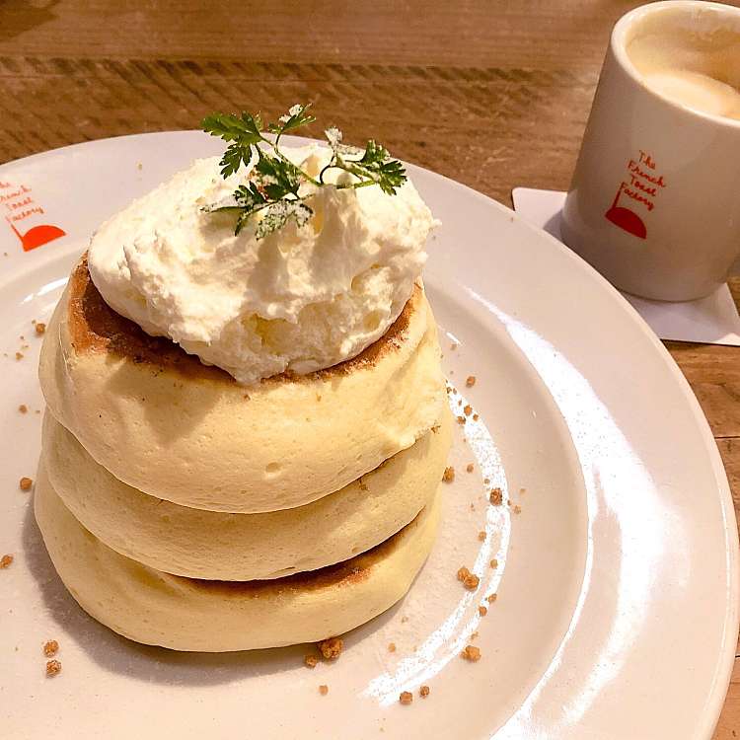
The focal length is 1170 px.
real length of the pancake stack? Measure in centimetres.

Best guess, 10.4 centimeters.

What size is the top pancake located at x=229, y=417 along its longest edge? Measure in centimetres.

Probably 9.7 centimeters.

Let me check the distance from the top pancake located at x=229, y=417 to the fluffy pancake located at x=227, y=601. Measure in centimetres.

Roughly 5.9 centimeters.

